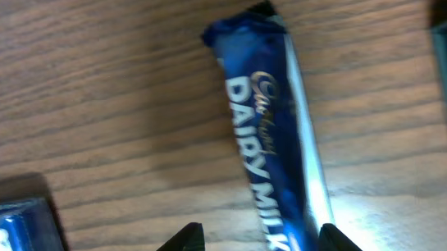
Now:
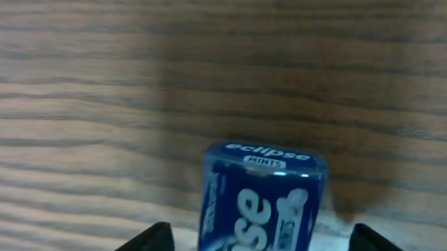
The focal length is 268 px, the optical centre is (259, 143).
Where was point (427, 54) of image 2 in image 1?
[83, 111]
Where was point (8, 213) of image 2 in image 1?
out of view
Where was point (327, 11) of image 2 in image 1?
[10, 103]
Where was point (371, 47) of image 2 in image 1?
[48, 117]
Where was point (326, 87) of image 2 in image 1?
[34, 150]
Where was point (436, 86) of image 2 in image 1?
[99, 128]
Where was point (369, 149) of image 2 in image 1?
[81, 182]
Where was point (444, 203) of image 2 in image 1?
[146, 201]
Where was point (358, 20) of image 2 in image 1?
[31, 103]
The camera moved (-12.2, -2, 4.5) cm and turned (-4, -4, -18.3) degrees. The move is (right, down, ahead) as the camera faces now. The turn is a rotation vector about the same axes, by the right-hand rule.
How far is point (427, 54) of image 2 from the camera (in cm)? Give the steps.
In image 1: (83, 111)
Lens distortion: small
Without the rotation = (83, 111) rotated by (4, 4, 18.3) degrees = (127, 44)
Shift in x = 127 − 427 = -300 px
Pixels from centre = 127 − 259 = -132 px
Depth = (focal length × move right − pixels from centre × move ahead) ÷ shift = (268 × (-12.2) − (-132) × 4.5) ÷ (-300) = (-3269.6 − (-594)) ÷ (-300) = -2675.6 ÷ (-300) = 8.9 cm
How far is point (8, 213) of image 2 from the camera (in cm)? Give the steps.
In image 1: out of view, so can't triangulate
Estimated depth ≈ 12.9 cm
